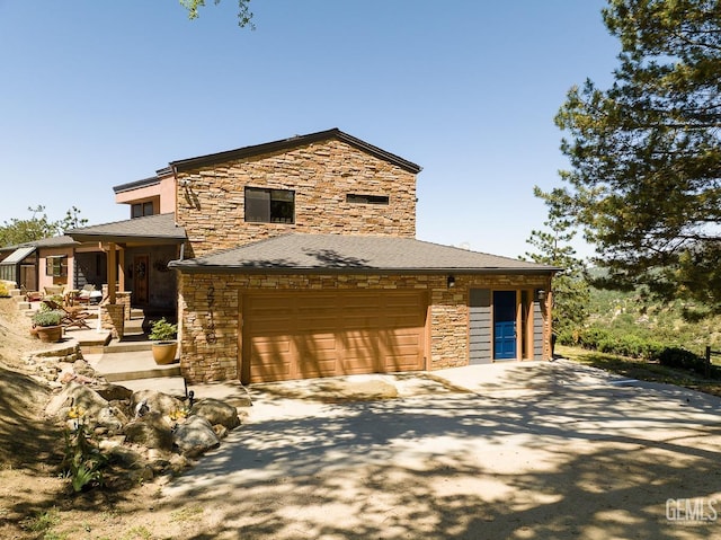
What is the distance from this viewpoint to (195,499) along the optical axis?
4715mm

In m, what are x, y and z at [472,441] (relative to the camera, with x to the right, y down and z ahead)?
(1.90, 2.91, 6.49)

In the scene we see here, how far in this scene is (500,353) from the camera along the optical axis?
13.3m

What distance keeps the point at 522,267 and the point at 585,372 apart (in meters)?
3.82

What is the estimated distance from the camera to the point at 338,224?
15297mm

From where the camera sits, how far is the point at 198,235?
13148 millimetres

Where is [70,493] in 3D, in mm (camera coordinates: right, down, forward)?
(-3490, 2683, 4598)

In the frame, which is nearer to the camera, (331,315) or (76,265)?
(331,315)

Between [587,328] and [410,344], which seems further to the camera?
[587,328]

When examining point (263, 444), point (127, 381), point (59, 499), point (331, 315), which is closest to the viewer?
point (59, 499)

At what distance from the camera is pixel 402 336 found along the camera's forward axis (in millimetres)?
12375

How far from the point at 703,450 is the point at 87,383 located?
11.4 metres

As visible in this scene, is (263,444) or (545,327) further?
(545,327)

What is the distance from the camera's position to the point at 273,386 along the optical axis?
10594 mm

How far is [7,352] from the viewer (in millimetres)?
9062

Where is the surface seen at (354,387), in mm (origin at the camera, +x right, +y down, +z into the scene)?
(-170, 3224, 10516)

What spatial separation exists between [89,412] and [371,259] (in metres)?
8.13

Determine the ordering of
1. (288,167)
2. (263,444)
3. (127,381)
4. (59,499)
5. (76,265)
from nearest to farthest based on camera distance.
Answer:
(59,499)
(263,444)
(127,381)
(288,167)
(76,265)

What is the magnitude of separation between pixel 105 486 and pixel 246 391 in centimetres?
474

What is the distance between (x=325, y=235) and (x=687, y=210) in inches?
436

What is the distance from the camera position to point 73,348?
10.5m

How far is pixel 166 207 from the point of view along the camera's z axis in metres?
18.6

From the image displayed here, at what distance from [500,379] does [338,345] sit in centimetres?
489
